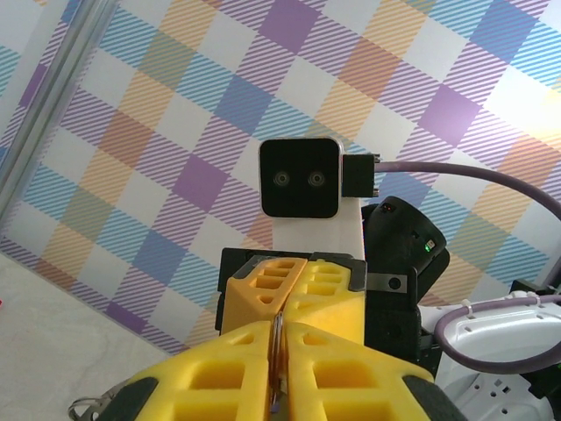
Report the depth value at pixel [250, 219]. Give it in metres. Round it. Digits only. -> 0.69
Order pixel [426, 374] and pixel [384, 71] by distance to the camera: which is closest? -> pixel [426, 374]
Next: pixel [243, 347] or pixel [477, 142], which is closer to the camera? -> pixel [243, 347]
At what distance from the camera does pixel [155, 236] appear (metres)? Round it. Digits only. -> 0.70
Now find how far pixel [250, 219] is from pixel [243, 347]. Give it in metres. Round it. Digits only. -> 0.62
Can you measure pixel [302, 171] to pixel [155, 236] (metres)? Round it. Digits only. -> 0.60
the depth at pixel [302, 171] (metres)? Round it. Digits only. -> 0.17
